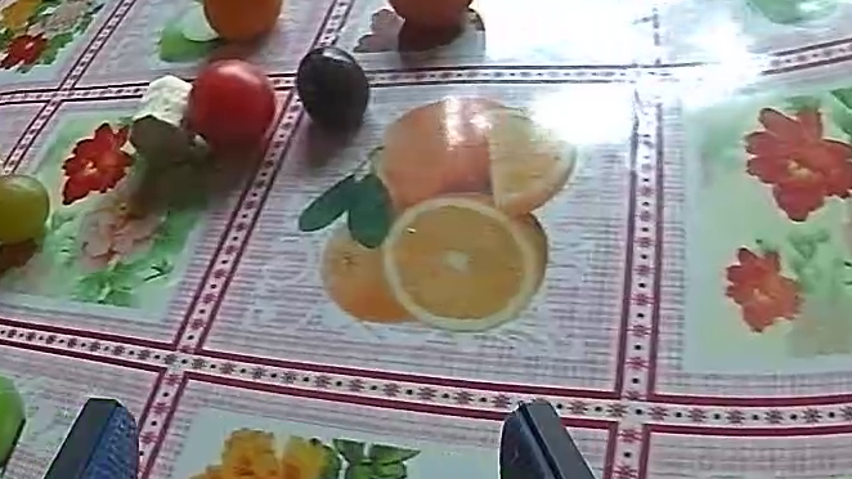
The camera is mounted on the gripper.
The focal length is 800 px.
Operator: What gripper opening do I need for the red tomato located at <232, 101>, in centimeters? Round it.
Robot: 3 centimeters
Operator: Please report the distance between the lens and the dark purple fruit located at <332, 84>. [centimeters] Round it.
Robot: 26 centimeters
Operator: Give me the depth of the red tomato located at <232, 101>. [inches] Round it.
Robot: 10 inches
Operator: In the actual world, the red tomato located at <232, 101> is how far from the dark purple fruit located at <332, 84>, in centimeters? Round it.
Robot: 3 centimeters
